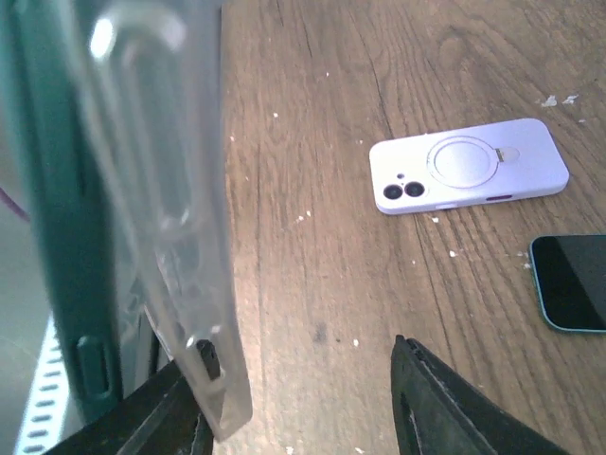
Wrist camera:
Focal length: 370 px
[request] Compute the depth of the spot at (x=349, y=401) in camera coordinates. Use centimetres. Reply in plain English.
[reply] From where the picture was taken, the spot at (x=349, y=401) is about 25.5 cm away.
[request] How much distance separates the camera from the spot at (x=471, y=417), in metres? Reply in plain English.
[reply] Relative to the camera, the spot at (x=471, y=417) sits at a depth of 0.058 m.
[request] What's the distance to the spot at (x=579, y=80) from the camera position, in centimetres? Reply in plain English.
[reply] Looking through the camera, the spot at (x=579, y=80) is about 34.2 cm away.
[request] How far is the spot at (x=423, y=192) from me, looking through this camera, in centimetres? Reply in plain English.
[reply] The z-distance from the camera to the spot at (x=423, y=192) is 30.8 cm.
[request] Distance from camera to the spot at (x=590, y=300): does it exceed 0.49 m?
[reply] No.
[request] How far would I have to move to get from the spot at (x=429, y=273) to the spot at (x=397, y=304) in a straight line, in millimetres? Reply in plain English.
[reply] Between the spot at (x=429, y=273) and the spot at (x=397, y=304), the distance is 36 mm.
